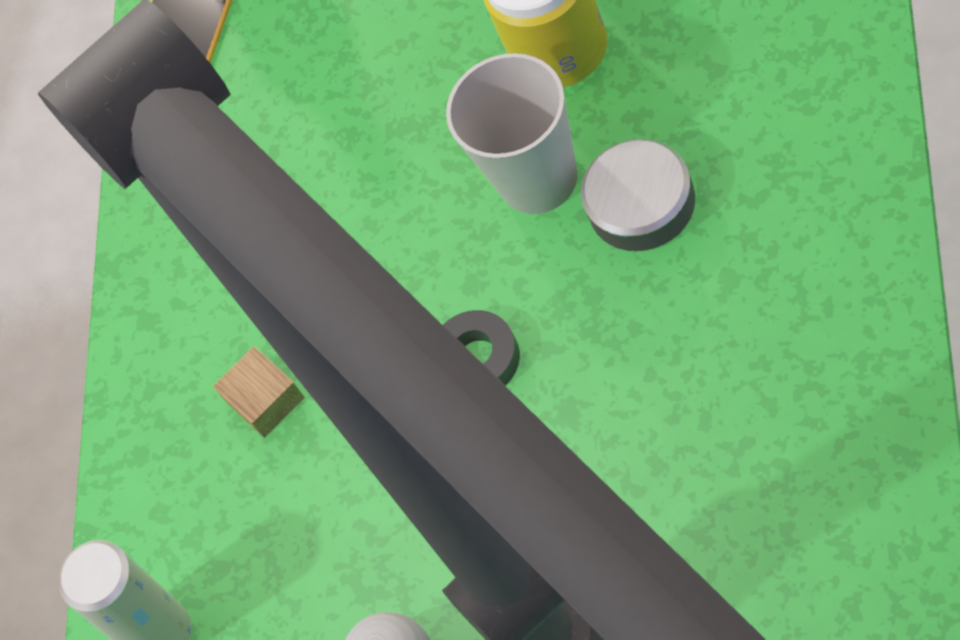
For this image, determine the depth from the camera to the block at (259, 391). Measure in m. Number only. 1.76
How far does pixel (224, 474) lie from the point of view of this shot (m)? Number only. 1.77
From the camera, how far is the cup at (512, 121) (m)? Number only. 1.80
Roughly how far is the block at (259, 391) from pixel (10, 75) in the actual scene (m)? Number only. 1.36
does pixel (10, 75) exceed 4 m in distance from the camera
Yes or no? no
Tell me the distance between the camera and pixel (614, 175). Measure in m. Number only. 1.76
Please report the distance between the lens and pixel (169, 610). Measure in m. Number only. 1.67
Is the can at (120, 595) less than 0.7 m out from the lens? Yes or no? no
